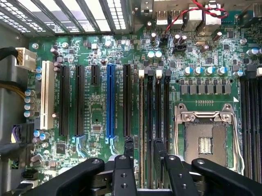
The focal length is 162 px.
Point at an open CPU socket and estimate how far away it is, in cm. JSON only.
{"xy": [204, 138], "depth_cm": 19.3}
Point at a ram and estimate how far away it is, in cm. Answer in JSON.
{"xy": [141, 114], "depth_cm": 19.8}
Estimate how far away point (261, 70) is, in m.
0.177
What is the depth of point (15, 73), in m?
0.203
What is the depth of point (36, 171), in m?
0.206
